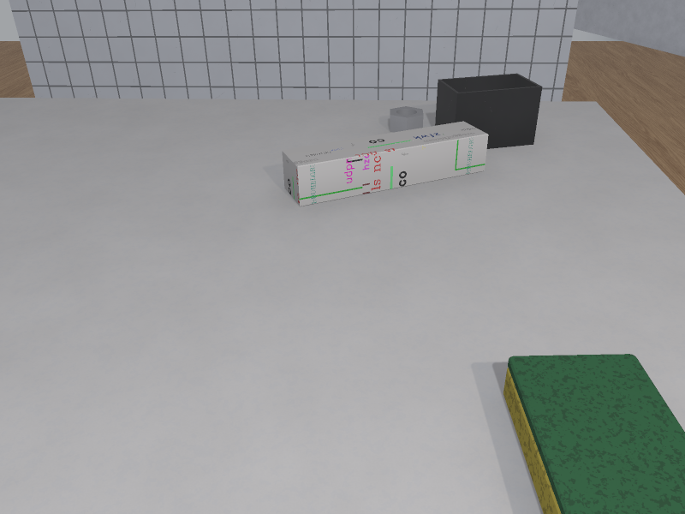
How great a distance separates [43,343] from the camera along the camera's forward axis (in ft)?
1.282

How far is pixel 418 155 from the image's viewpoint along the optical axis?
22.76 inches

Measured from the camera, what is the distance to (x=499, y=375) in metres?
0.358

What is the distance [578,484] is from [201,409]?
7.64 inches

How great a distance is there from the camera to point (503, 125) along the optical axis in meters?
0.662

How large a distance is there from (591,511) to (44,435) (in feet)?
0.881

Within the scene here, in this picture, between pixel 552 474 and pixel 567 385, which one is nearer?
pixel 552 474

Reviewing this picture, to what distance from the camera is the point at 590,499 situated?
25.3 cm

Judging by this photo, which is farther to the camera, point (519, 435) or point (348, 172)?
point (348, 172)

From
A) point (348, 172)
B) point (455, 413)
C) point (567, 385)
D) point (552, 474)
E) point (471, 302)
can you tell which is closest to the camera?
point (552, 474)

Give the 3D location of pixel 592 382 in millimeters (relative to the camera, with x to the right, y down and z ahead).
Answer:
(127, 64, 312)

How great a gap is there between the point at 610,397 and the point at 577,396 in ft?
0.053

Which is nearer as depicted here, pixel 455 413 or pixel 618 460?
pixel 618 460

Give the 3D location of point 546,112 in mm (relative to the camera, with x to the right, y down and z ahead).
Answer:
(259, -183, 778)

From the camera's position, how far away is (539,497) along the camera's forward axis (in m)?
0.281

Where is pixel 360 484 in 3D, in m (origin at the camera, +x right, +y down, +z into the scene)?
(0.008, 0.109, 0.294)

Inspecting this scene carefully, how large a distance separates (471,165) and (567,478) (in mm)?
394

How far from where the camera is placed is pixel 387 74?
1026mm

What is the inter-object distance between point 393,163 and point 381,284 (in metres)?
0.169

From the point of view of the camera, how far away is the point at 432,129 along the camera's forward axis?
61.1 centimetres

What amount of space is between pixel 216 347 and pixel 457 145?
32.4cm

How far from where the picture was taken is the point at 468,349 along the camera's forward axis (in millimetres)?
378

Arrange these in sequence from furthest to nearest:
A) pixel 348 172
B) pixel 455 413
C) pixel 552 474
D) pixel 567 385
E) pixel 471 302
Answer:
pixel 348 172 > pixel 471 302 > pixel 455 413 > pixel 567 385 > pixel 552 474
